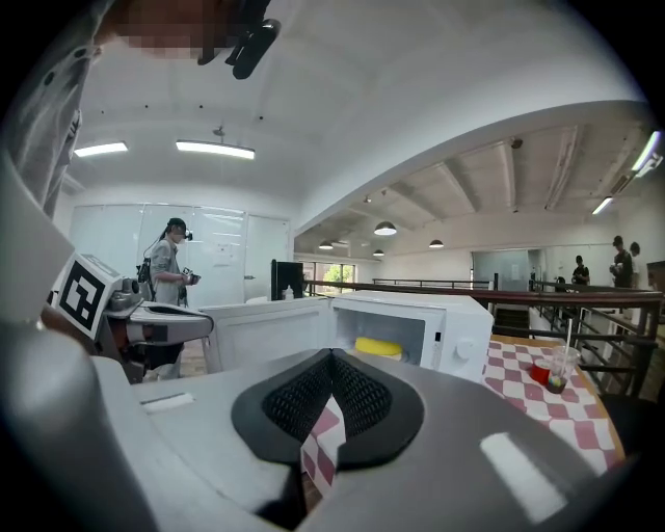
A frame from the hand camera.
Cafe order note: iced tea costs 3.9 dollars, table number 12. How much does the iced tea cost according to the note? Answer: 3.9 dollars
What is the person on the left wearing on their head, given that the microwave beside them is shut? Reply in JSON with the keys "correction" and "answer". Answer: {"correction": "The microwave is open, not shut.", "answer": "a dark cap"}
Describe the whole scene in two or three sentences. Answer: A gripper with dark, textured fingers is in front of a table with a checkered cloth, where a white microwave stands open with something yellow inside. A person in a cap stands on the left near another robotic device, and a few more people are in the background on the right. The room is large and white, with railings, ceiling beams and hanging lamps.
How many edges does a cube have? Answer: 12 edges
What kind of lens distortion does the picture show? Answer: Wide-angle, fisheye-like distortion
What's the distance to the point seen at (379,348) from the camera position? Answer: Around 473 mm
